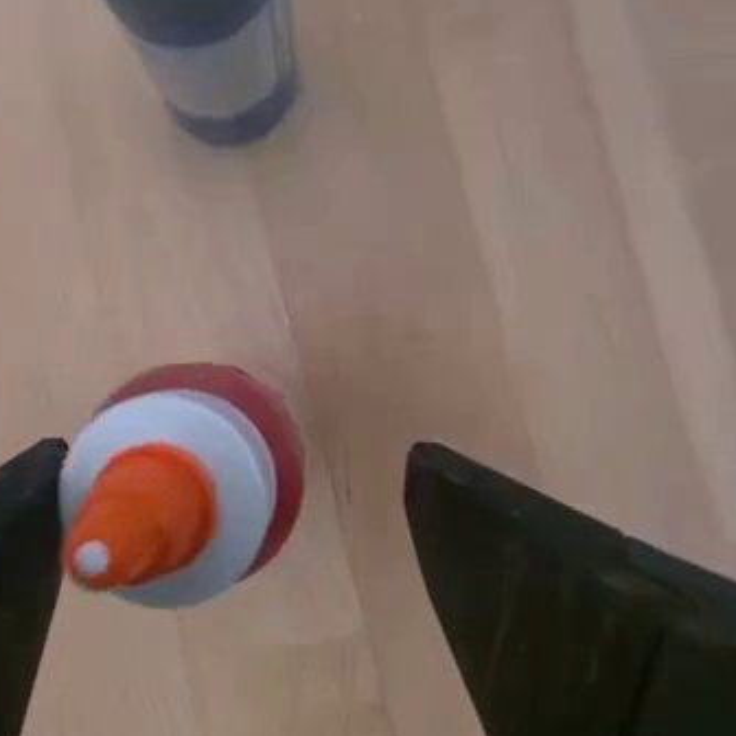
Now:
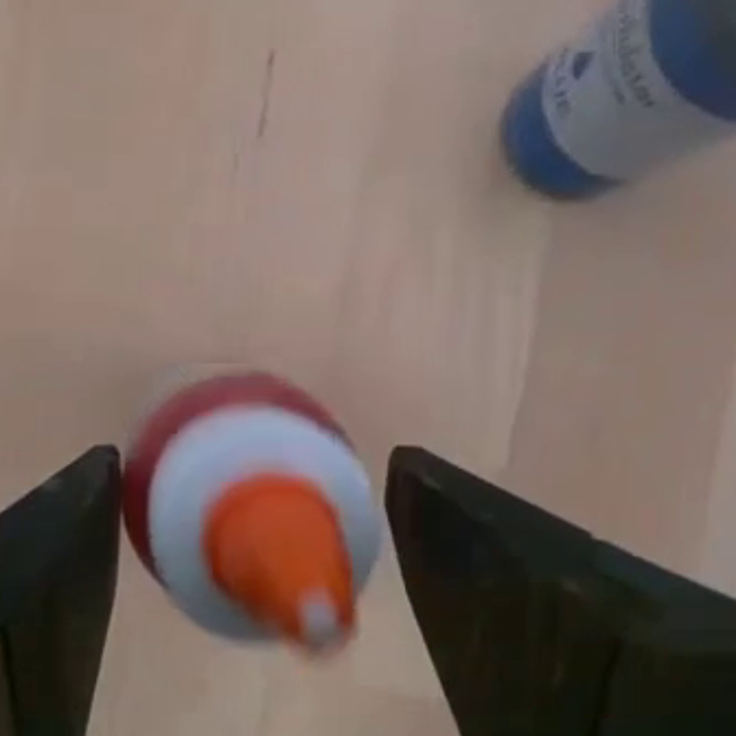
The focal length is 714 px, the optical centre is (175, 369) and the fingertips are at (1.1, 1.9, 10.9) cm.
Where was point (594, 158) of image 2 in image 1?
[205, 105]
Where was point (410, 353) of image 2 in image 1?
[180, 330]
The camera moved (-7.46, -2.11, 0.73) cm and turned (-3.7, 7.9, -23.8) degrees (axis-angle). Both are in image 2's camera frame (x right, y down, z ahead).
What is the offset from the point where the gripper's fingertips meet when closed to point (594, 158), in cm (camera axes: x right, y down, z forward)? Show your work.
In image 1: (205, 105)
Lens distortion: small
With the camera's turn undone = (205, 105) rotated by (3.7, -7.9, 23.8) degrees = (224, 70)
Shift in x = 224 - 594 = -370 px
Pixels from centre = 224 - 175 = 49 px
Depth = (focal length * move right - pixels from centre * move ahead) / shift = (714 * (-7.46) - 49 * 0.73) / (-370) = (-5326.44 - 35.77) / (-370) = -5362.21 / (-370) = 14.5 cm
Right of the camera = (x - centre x) * depth / focal length = (594 - 175) * 14.5 / 714 = 8.5 cm
Down from the camera = (y - centre y) * depth / focal length = (158 - 369) * 14.5 / 714 = -4.3 cm
From the fingertips = (right, down, depth) - fingertips = (8.5, -4.3, 14.5) - (1.1, 1.9, 10.9) = (7.4, -6.2, 3.6) cm
Between the fingers? no
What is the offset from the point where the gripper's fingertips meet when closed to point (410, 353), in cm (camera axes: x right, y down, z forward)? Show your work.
In image 1: (180, 330)
Lens distortion: small
With the camera's turn undone = (180, 330) rotated by (3.7, -7.9, 23.8) degrees = (109, 269)
Shift in x = 109 - 410 = -301 px
Pixels from centre = 109 - 175 = -66 px
Depth = (focal length * move right - pixels from centre * move ahead) / shift = (714 * (-7.46) - (-66) * 0.73) / (-301) = (-5326.44 - (-48.18)) / (-301) = -5278.26 / (-301) = 17.5 cm
Right of the camera = (x - centre x) * depth / focal length = (410 - 175) * 17.5 / 714 = 5.8 cm
Down from the camera = (y - centre y) * depth / focal length = (353 - 369) * 17.5 / 714 = -0.4 cm
From the fingertips = (right, down, depth) - fingertips = (5.8, -0.4, 17.5) - (1.1, 1.9, 10.9) = (4.7, -2.3, 6.6) cm
Between the fingers? no
